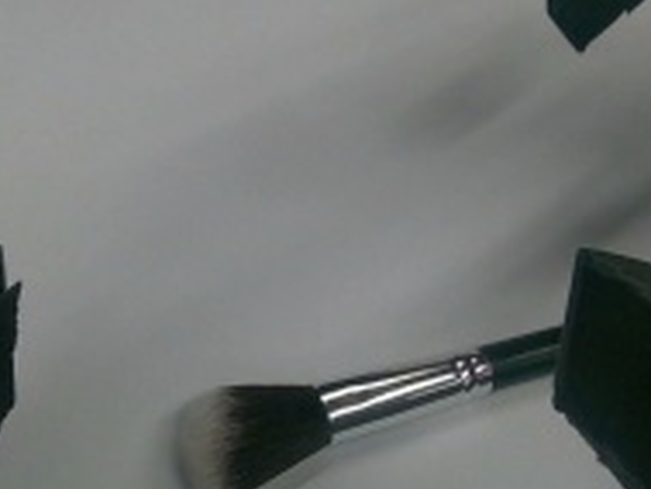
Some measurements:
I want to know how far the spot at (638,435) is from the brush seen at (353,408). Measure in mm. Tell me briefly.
About 109 mm.

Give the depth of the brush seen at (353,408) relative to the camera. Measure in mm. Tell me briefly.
192 mm, roughly.

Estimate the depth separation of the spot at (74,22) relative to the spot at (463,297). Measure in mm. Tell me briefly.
Just about 40 mm.

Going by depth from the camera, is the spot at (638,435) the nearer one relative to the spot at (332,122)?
Yes.

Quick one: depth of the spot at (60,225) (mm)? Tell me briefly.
Maybe 207 mm.

